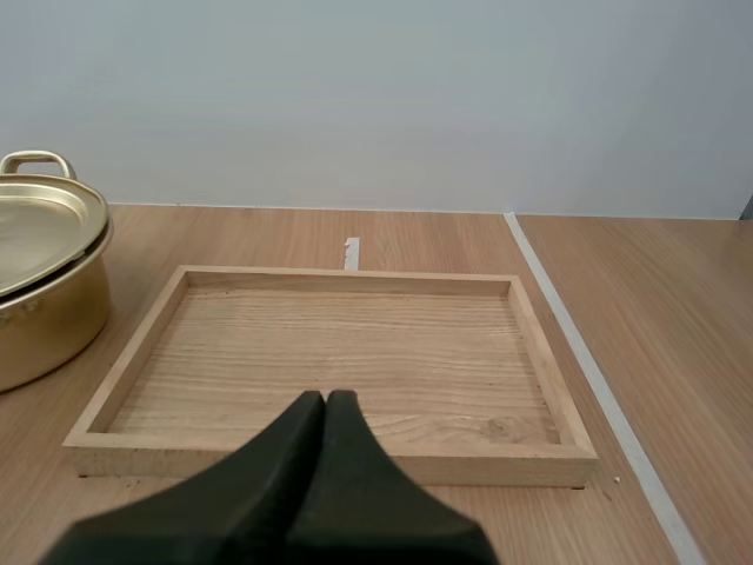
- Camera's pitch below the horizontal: 35°
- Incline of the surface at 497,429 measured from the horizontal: 0°
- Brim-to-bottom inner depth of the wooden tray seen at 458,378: 16 mm
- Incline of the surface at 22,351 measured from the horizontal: 76°
